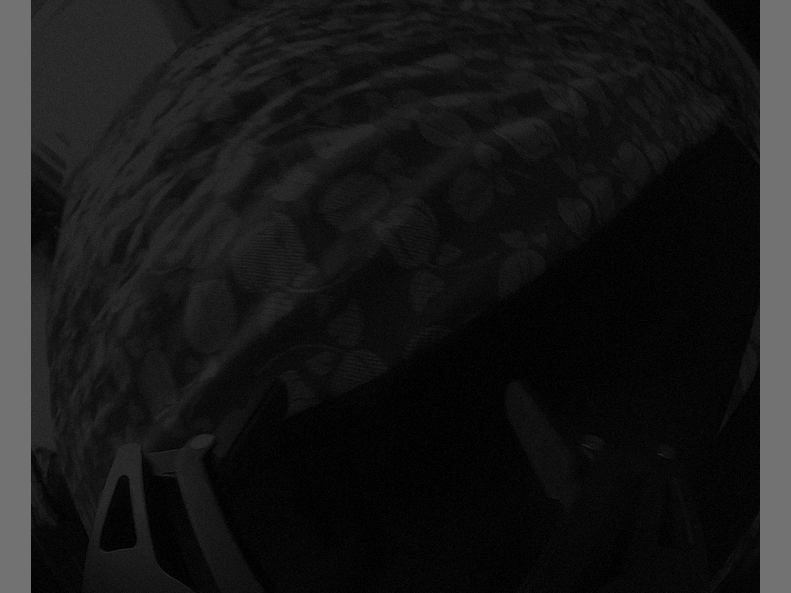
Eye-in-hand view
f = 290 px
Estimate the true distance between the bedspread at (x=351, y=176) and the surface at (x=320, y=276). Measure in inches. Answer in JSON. {"value_in": 2.4}
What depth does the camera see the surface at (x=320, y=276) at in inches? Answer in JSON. {"value_in": 5.9}
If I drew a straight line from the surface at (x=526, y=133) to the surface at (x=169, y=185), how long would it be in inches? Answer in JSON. {"value_in": 11.8}
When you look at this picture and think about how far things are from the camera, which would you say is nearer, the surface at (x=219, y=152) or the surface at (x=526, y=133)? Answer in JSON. {"value": "surface at (x=526, y=133)"}
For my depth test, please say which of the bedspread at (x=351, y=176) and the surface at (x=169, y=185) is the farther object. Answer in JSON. {"value": "surface at (x=169, y=185)"}
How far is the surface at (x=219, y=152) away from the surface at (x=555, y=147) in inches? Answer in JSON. {"value_in": 10.4}
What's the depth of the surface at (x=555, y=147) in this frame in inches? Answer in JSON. {"value_in": 6.6}
